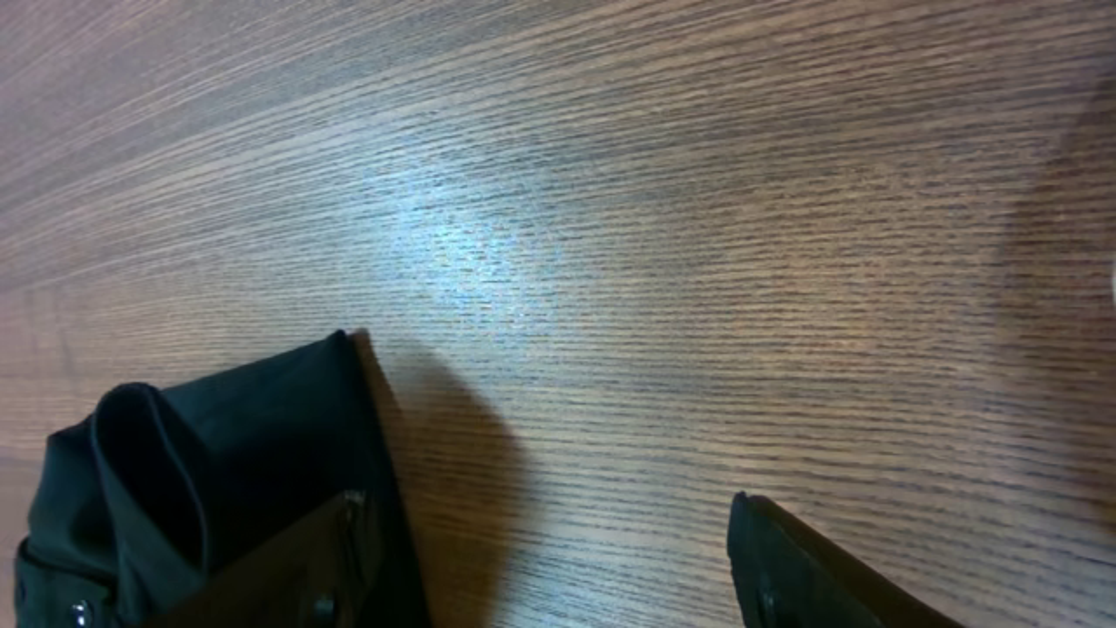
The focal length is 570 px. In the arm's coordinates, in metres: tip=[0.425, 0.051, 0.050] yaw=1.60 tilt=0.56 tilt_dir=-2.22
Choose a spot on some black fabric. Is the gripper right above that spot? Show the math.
Black fabric: pixel (199, 463)
Going straight down, the gripper lands at: (653, 426)
Offset right in the image: about -0.135 m
Offset up in the image: about -0.020 m
Image right, in the arm's axes = (cos(yaw), sin(yaw)) = (cos(1.60), sin(1.60)) = (-0.029, 1.000)
Image up, in the arm's axes = (-sin(yaw), cos(yaw)) = (-1.000, -0.029)
Move = offset right * image right + offset up * image up = -0.135 * (-0.029, 1.000) + (-0.020) * (-1.000, -0.029) = (0.024, -0.134) m
Goal = tip + move = (0.425, 0.051) + (0.024, -0.134) = (0.449, -0.083) m
Distance to move = sqrt(0.024^2 + (-0.134)^2) = 0.136 m
Lined up (within 0.02 m)? 0.136 >= 0.02, so no
